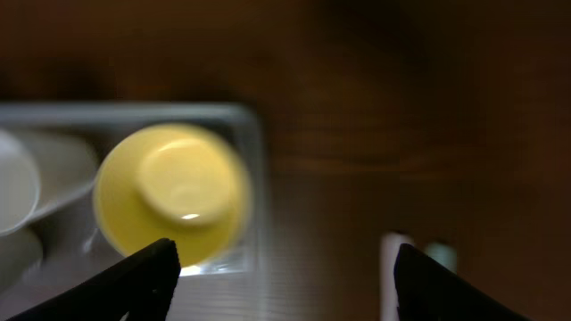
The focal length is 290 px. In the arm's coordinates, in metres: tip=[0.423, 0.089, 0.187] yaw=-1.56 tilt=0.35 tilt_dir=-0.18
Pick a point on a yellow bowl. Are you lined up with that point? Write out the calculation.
Yellow bowl: pixel (173, 159)
Spot straight below the gripper: (270, 176)
Error right in the picture ≈ -0.090 m
Error up in the picture ≈ 0.019 m
Picture right, in the arm's axes = (cos(yaw), sin(yaw)) = (cos(-1.56), sin(-1.56)) = (0.011, -1.000)
Picture up, in the arm's axes = (-sin(yaw), cos(yaw)) = (1.000, 0.011)
Move = error right · picture right + error up · picture up = -0.090 · (0.011, -1.000) + 0.019 · (1.000, 0.011) = (0.018, 0.090) m
Target = tip + move = (0.423, 0.089) + (0.018, 0.090) = (0.441, 0.179) m
Length of the move = √(0.018² + 0.090²) = 0.092 m
Lined up (within 0.02 m)? 0.092 ≥ 0.02, so no
